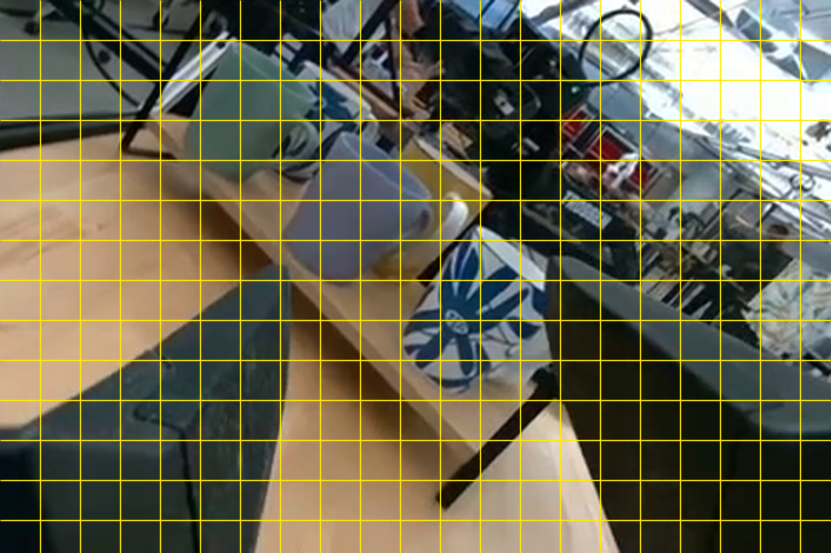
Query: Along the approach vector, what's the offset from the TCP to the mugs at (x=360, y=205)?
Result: 14.4 inches
